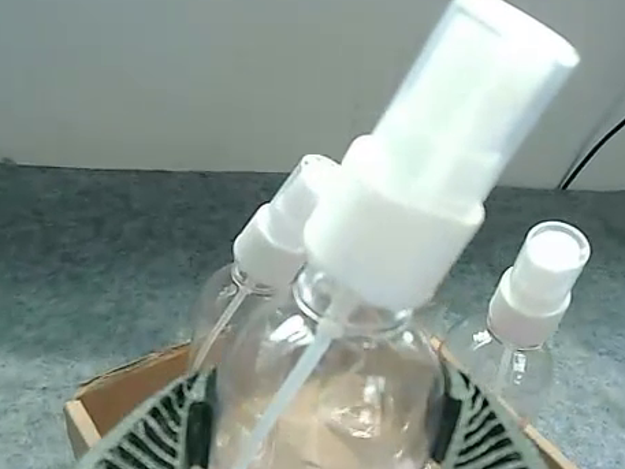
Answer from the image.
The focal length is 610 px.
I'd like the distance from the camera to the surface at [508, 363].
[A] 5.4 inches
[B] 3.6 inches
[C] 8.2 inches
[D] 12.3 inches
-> [C]
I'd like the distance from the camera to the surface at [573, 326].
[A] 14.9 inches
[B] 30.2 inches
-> [A]
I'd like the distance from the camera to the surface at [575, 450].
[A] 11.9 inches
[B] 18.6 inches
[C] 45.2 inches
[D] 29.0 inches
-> [A]
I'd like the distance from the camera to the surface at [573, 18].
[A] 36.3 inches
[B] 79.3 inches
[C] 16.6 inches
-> [C]
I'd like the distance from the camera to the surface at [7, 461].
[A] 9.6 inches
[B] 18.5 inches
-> [A]
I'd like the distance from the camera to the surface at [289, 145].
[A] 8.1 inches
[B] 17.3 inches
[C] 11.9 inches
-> [B]
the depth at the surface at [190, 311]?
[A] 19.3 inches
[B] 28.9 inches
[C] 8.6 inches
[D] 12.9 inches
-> [D]
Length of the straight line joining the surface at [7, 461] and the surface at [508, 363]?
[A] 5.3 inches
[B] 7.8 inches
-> [B]
